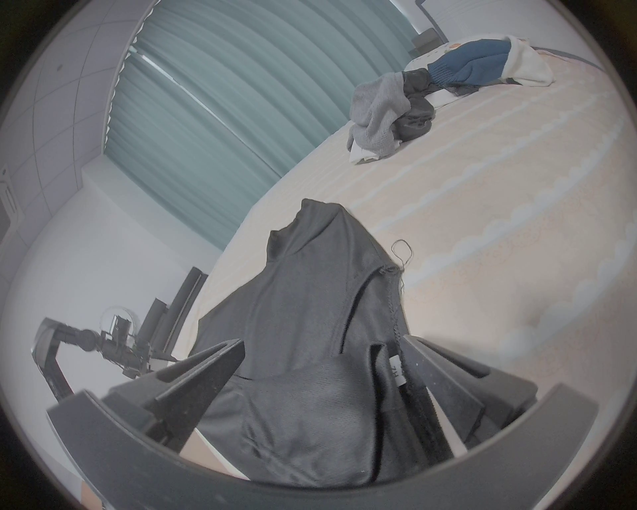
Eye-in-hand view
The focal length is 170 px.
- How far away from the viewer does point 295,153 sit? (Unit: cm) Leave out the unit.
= 137.2
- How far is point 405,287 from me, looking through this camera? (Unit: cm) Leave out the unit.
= 12.9
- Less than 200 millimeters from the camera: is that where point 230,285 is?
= No.
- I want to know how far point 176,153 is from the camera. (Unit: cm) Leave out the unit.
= 135.4
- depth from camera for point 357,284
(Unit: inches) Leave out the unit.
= 6.0
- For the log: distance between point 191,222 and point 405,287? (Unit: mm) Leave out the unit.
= 2760
